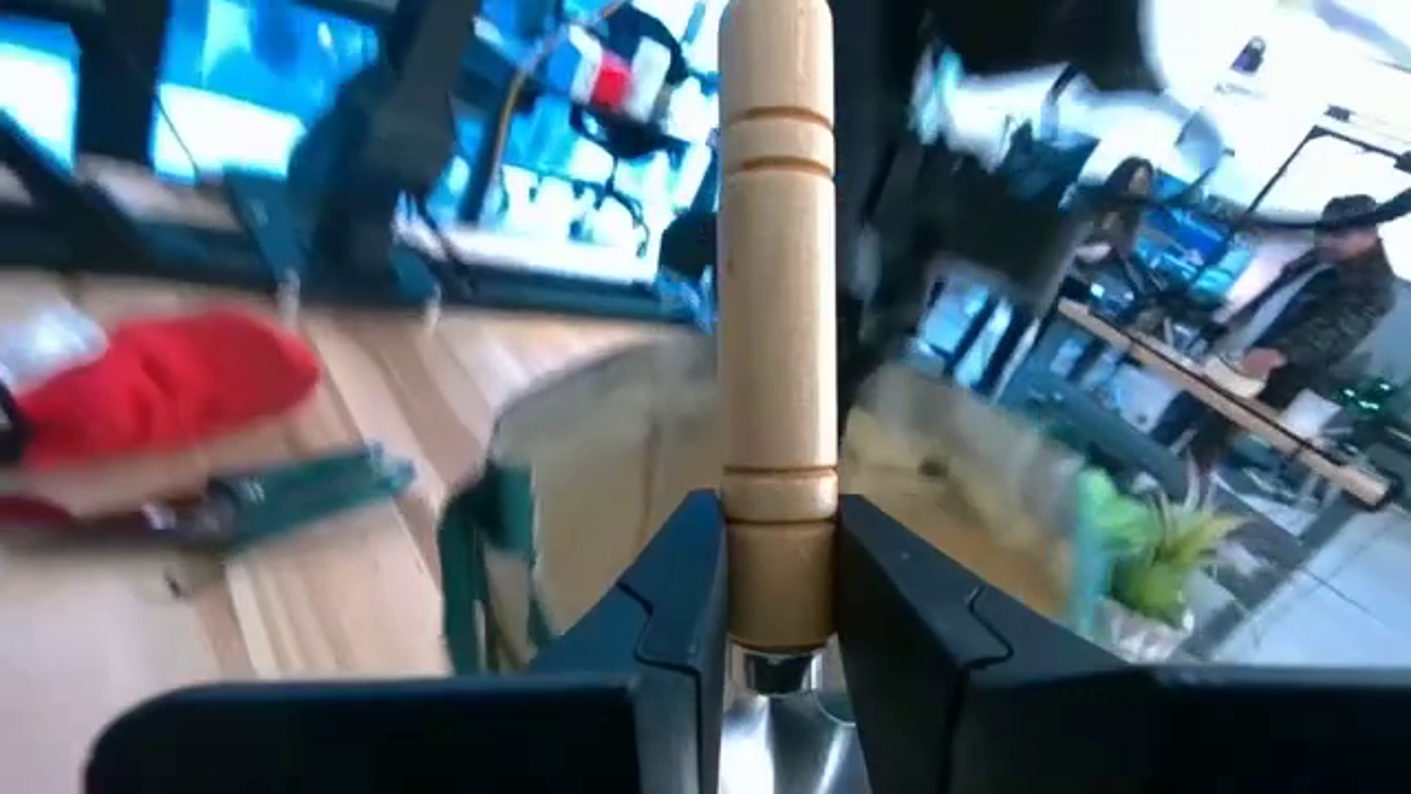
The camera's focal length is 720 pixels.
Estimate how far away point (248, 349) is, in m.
0.37
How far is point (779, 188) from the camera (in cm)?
9.1
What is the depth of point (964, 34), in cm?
22.4
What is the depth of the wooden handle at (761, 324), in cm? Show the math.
Physical size ≈ 1.5 cm
Edges: (721, 325), (834, 324)
Size in pixels = √((834 − 721)² + (325 − 324)²) = 113 px
Depth = focal length × physical size ÷ size in pixels = 720 × 1.5 ÷ 113 = 9.6 cm
